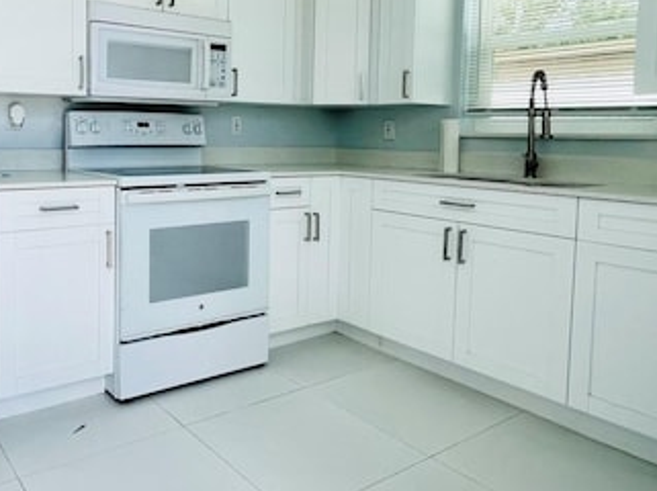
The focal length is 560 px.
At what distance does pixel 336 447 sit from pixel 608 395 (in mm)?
1003

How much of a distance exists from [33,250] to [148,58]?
3.47 feet

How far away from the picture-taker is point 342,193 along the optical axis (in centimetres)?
313

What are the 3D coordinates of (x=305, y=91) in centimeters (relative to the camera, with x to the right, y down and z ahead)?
(-14, -91, 322)

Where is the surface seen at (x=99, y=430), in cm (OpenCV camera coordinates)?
(-89, 71, 211)

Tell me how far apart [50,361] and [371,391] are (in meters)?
1.41

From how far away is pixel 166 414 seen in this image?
229 centimetres

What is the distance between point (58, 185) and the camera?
1962mm

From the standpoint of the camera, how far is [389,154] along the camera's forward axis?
11.8ft

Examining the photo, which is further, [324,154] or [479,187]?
[324,154]

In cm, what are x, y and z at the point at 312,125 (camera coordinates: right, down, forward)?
(-13, -81, 370)

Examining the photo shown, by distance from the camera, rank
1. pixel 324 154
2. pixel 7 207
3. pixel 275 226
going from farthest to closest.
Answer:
pixel 324 154 → pixel 275 226 → pixel 7 207

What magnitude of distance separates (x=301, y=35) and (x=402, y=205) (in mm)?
1153

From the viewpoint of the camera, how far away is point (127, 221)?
219cm

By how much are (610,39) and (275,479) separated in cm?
239

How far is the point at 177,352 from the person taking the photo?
245cm

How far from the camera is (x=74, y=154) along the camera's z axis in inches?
99.4

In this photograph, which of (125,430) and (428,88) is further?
(428,88)

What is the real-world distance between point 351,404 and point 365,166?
1652 millimetres

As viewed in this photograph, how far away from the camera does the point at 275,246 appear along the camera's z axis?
9.47 ft

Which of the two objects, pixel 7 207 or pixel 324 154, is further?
pixel 324 154

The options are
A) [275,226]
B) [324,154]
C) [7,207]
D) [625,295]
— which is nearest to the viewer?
[7,207]

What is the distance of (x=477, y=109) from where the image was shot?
10.8 ft
